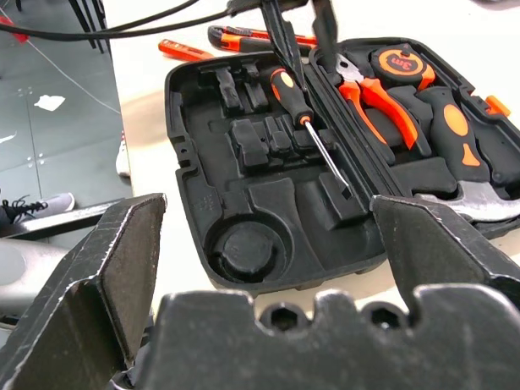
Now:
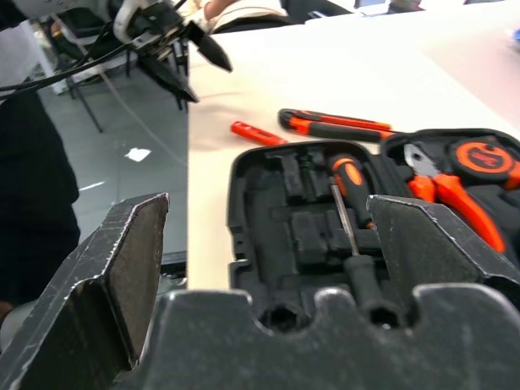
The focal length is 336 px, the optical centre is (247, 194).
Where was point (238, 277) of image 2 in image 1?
[186, 181]
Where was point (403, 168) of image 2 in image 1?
[333, 75]
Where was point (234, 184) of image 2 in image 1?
[170, 98]
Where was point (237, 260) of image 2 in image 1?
[182, 167]
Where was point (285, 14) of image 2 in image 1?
out of view
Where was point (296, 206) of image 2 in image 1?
[235, 117]
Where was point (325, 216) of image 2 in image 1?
[264, 122]
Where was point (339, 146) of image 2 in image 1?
[272, 59]
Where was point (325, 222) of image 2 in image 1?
[264, 127]
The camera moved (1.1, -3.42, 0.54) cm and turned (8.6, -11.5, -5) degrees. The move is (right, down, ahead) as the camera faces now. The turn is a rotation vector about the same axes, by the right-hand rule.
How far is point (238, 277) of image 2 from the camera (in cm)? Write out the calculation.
Same point in image 1: (186, 181)
Lens distortion: small
With the camera's turn undone = (186, 181) rotated by (-8.6, 11.5, 5) degrees = (253, 229)
Disparity in y = 229 - 277 = -48 px
Pixels from centre = 229 - 194 = 35 px
Depth = (focal length * move down - pixels from centre * move ahead) / disparity = (336 * (-3.42) - 35 * 0.54) / (-48) = (-1149.12 - 18.9) / (-48) = -1168.02 / (-48) = 24.3 cm
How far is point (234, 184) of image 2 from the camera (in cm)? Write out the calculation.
Same point in image 1: (170, 98)
Lens distortion: small
With the camera's turn undone = (170, 98) rotated by (-8.6, 11.5, 5) degrees = (246, 149)
Disparity in y = 149 - 184 = -35 px
Pixels from centre = 149 - 194 = -45 px
Depth = (focal length * move down - pixels from centre * move ahead) / disparity = (336 * (-3.42) - (-45) * 0.54) / (-35) = (-1149.12 - (-24.3)) / (-35) = -1124.82 / (-35) = 32.1 cm
